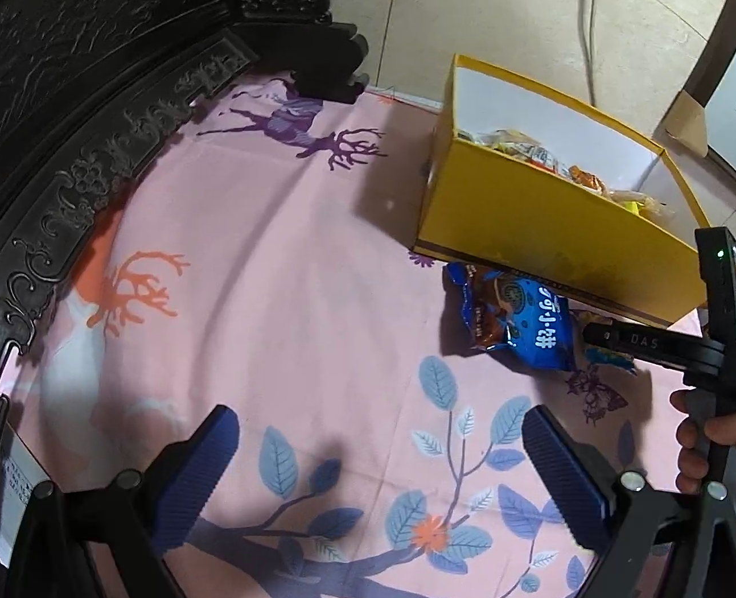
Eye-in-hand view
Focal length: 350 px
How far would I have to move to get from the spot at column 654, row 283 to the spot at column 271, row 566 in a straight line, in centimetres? 39.1
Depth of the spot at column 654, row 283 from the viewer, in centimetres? 25.0
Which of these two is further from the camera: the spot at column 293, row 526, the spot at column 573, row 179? spot at column 573, row 179
